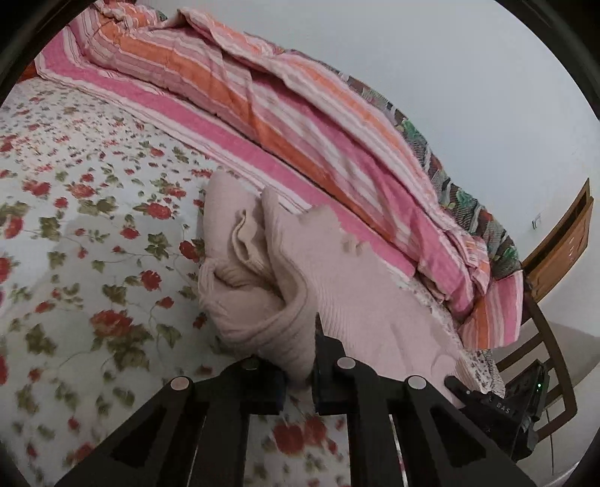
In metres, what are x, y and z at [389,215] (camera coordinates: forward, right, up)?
(0.426, 0.184, 0.089)

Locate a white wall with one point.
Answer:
(468,75)

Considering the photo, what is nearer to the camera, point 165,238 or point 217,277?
point 217,277

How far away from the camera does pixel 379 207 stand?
421 millimetres

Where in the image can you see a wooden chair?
[558, 255]

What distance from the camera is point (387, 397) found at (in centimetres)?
6.8

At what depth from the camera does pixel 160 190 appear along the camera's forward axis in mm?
181

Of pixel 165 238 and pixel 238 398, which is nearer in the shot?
pixel 238 398

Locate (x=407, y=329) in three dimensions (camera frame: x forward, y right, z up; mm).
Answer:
(249, 136, -84)

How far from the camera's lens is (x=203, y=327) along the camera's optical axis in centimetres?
12.9

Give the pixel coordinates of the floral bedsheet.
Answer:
(75, 224)

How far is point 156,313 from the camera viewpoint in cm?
11.5

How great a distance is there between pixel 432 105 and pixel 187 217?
704 mm

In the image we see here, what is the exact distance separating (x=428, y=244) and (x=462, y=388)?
32.9 cm

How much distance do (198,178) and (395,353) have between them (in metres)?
0.281

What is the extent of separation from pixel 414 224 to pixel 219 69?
47.4 centimetres

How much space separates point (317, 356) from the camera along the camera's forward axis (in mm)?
90

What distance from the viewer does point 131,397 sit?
0.074 m

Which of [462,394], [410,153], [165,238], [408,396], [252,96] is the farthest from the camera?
[410,153]

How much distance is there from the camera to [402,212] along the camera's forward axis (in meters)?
0.417

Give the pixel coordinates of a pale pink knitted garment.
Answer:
(300,270)
